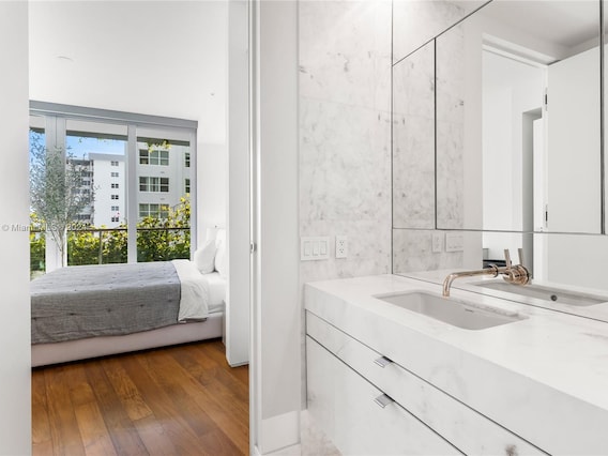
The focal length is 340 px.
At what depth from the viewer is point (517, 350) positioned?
77 centimetres

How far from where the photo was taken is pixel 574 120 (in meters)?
1.11

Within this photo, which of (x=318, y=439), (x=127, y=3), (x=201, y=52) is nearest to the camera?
(x=318, y=439)

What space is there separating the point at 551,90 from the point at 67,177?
17.9ft

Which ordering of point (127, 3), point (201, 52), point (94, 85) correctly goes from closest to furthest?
point (127, 3)
point (201, 52)
point (94, 85)

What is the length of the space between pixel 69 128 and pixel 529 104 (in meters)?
5.44

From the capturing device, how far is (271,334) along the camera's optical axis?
1.45 metres

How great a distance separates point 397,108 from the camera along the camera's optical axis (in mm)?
1703

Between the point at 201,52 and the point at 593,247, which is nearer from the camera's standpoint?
the point at 593,247

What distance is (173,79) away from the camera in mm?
3727

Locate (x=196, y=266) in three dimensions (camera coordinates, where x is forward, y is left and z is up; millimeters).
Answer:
(3899, 1256, -442)

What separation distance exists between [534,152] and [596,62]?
0.30 metres

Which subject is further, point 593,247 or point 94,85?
point 94,85

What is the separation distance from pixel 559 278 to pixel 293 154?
106 cm

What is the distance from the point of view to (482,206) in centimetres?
142

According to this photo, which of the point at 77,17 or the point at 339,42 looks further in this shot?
the point at 77,17

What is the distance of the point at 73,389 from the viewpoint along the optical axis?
223 cm

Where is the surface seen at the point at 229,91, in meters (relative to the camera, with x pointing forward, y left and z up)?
(2.47, 0.55, 1.00)

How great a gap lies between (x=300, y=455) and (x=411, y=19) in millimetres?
2086

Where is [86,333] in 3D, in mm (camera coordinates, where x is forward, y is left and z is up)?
(2629, 1732, -837)

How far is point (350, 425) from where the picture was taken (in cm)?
120

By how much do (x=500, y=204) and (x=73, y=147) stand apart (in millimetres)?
5420

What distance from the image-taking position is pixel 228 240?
2524 millimetres
